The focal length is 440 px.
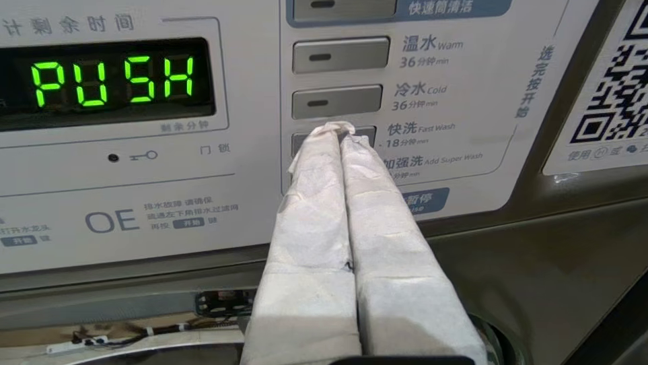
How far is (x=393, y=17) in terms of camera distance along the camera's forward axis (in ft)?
0.36

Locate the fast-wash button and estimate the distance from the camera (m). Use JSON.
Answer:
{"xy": [367, 136], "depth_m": 0.135}

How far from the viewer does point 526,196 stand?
0.624 ft

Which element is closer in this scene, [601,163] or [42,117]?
[42,117]

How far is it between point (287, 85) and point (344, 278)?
5.5cm

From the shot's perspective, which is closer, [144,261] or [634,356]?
[144,261]

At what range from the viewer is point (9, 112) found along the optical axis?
10.8cm

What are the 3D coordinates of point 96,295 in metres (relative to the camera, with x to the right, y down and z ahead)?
(-0.091, 0.045, 0.171)

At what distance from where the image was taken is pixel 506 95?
142 mm

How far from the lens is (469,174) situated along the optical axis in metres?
0.17

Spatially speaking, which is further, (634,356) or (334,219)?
(634,356)

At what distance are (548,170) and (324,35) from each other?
127 millimetres

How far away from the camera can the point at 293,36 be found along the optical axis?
107 millimetres

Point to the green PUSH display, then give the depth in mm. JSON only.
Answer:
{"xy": [113, 80], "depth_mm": 108}

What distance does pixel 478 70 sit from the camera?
13.1 cm

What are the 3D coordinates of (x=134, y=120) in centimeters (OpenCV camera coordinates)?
(-5.2, -1.7, 11.7)

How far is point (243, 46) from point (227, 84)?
0.01 meters

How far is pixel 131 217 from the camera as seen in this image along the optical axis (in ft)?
0.47
